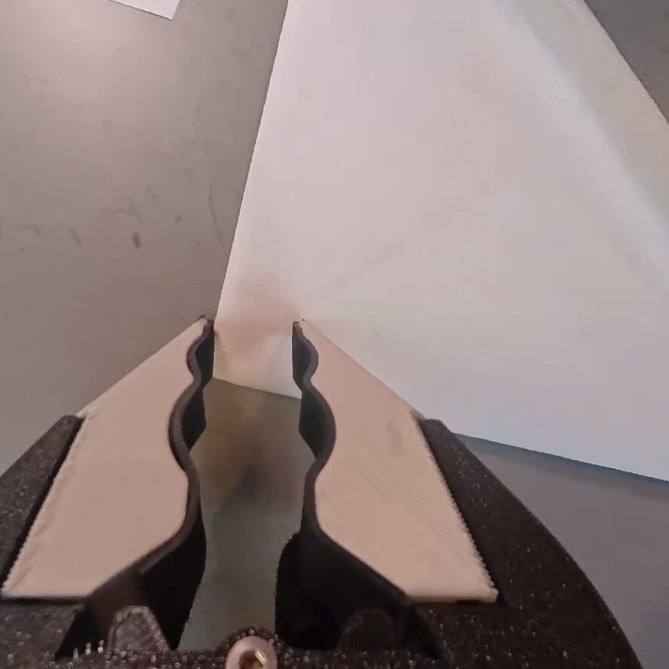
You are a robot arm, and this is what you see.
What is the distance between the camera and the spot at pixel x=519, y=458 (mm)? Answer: Looks like 160 millimetres.
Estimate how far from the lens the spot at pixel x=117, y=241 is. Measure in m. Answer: Its depth is about 0.151 metres.
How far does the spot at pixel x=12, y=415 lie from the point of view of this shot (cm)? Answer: Somewhere near 13.2 centimetres.
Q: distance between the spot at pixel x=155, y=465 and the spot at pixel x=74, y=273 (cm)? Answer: That's roughly 10.0 centimetres.
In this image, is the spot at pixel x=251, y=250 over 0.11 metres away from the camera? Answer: Yes
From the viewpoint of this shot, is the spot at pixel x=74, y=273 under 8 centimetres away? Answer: No
